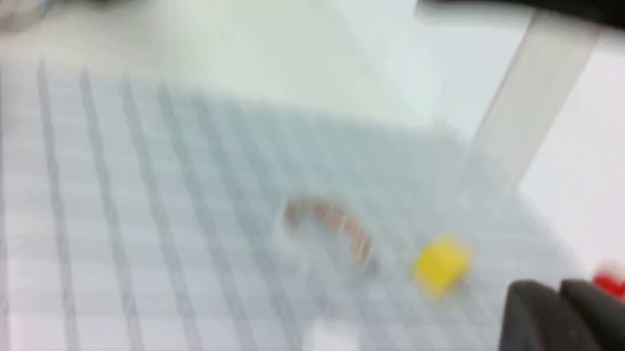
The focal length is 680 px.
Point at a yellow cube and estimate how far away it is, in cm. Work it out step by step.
Location: (443, 262)
Edges: (425, 248), (459, 280)
Span in the image = sqrt((459 - 425)**2 + (280 - 248)**2) = 47 px
Physical span ~ 3.8 cm
Depth = focal length * physical span / span in the image = 680 * 3.8 / 47 = 55.0 cm
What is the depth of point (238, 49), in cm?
76.9
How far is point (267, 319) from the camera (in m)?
0.47
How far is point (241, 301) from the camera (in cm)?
47.7
